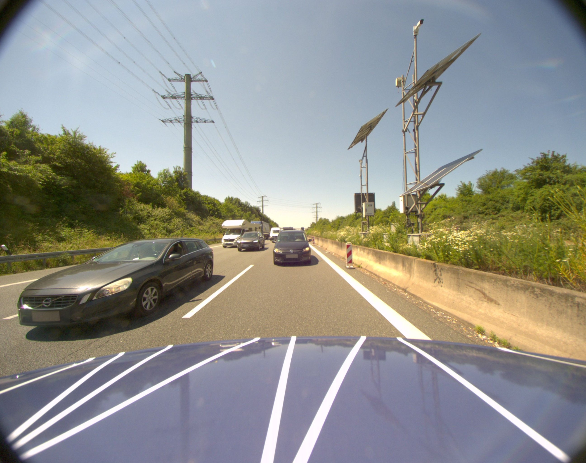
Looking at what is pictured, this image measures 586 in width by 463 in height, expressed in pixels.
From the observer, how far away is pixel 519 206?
25.6 meters

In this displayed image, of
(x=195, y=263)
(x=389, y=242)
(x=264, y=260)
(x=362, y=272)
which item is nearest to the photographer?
(x=195, y=263)

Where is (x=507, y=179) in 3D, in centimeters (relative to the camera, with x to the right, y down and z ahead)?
(3343, -855, 3230)

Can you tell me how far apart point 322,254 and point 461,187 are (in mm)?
37028

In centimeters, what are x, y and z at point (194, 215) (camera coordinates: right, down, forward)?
(-2044, -372, 4244)

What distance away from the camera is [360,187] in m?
11.3

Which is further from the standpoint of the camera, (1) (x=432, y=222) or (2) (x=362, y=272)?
(1) (x=432, y=222)

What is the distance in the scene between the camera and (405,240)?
6.09m

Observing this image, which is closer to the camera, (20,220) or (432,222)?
(20,220)

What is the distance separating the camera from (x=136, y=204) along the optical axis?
89.2ft

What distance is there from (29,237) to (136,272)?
16.3 meters

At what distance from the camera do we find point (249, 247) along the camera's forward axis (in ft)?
54.9

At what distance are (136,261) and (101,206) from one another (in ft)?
72.3

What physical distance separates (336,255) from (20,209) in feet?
71.5

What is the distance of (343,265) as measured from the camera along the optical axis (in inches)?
386

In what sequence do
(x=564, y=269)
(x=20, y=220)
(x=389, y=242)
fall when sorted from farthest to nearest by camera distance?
(x=20, y=220) > (x=389, y=242) > (x=564, y=269)

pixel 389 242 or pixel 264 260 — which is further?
pixel 264 260

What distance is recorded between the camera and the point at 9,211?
13.8 m

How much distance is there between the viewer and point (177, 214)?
33620 millimetres

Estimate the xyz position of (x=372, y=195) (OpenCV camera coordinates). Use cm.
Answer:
(434, -211, 1141)

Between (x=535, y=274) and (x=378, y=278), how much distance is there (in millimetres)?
3653

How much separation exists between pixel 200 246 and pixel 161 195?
3336cm

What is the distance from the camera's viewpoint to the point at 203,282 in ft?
21.0
